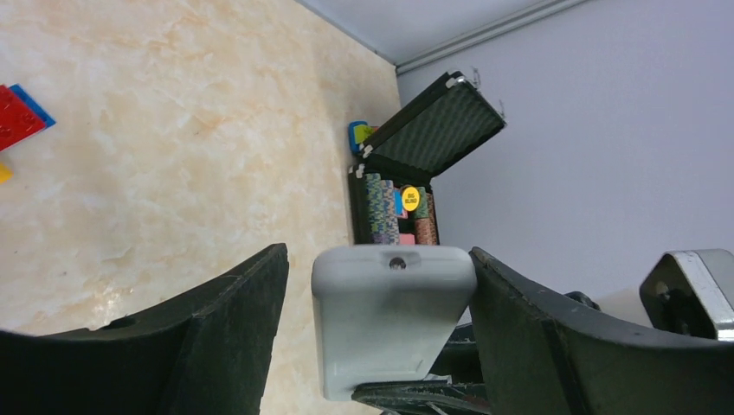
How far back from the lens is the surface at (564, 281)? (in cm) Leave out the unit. 75.9
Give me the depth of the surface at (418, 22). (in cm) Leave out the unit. 79.0
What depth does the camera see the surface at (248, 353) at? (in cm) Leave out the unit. 10.7
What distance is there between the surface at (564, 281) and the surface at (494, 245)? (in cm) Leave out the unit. 15.7
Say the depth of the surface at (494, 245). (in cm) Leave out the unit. 83.4
